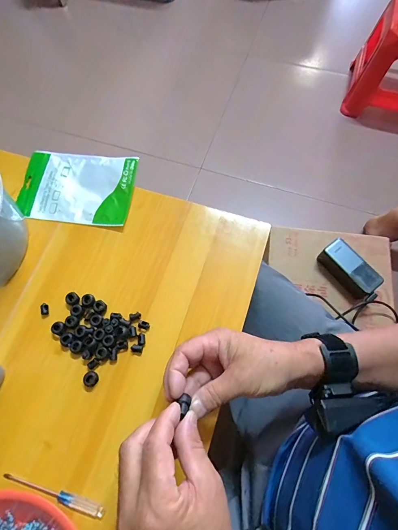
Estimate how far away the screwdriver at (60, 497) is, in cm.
34.1
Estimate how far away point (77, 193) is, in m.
0.466
